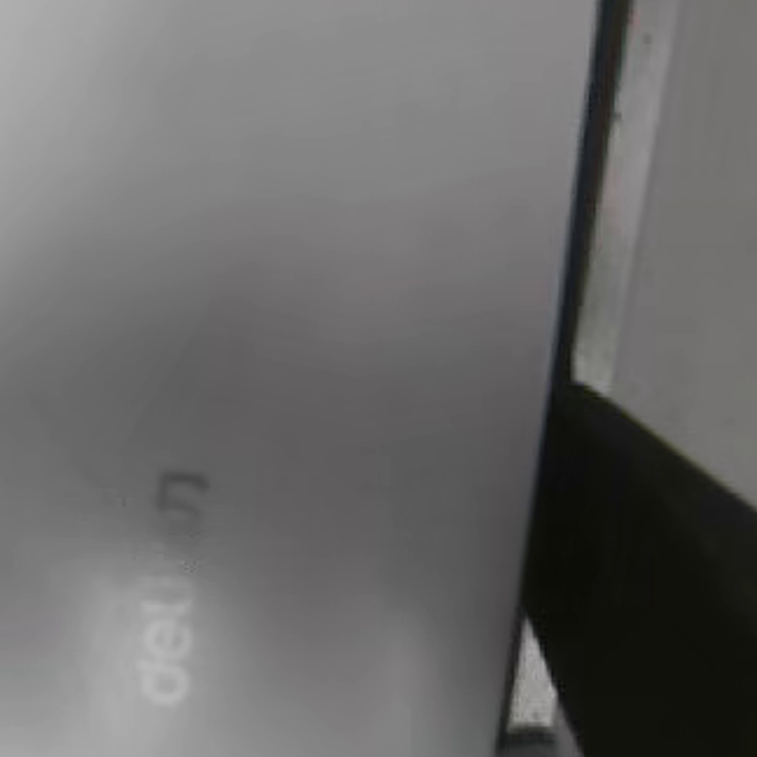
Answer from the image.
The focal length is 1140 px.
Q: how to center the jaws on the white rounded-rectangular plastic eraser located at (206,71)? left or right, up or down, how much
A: Shift 0 millimeters right and 45 millimeters up.
